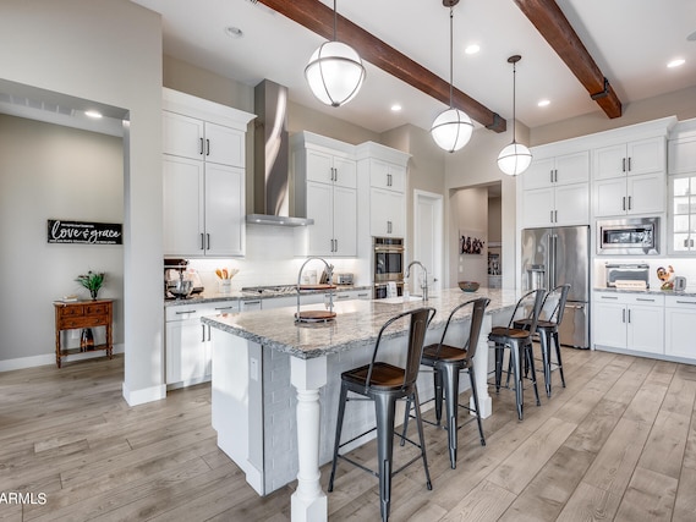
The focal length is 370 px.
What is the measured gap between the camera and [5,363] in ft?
14.1

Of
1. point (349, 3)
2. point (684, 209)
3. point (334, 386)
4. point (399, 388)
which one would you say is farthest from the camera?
point (684, 209)

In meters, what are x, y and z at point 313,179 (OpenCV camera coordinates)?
(-0.47, -1.13, 5.08)

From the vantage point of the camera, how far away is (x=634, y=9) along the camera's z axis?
331 cm

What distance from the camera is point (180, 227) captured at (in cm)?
383

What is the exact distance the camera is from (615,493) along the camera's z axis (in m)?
2.04

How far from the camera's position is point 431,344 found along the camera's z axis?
293 centimetres

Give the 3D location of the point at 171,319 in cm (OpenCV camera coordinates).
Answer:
(-169, 57, 356)

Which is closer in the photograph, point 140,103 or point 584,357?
point 140,103

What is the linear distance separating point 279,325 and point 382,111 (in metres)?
4.57

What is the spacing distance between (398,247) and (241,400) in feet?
13.6

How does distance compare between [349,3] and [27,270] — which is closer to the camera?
[349,3]

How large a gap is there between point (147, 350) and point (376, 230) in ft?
11.3

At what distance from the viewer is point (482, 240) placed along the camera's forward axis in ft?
26.3

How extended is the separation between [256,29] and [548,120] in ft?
15.5

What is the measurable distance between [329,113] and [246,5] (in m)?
2.49

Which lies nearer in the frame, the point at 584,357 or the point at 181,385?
the point at 181,385

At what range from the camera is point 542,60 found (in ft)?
13.7

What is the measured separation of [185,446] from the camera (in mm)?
2576

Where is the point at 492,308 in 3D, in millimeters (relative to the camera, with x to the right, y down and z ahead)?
(1160, 384, 2941)

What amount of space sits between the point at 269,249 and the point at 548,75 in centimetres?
414

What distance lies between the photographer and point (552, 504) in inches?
76.8

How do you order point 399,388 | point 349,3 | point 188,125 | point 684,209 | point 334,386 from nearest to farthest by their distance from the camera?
point 399,388 < point 334,386 < point 349,3 < point 188,125 < point 684,209
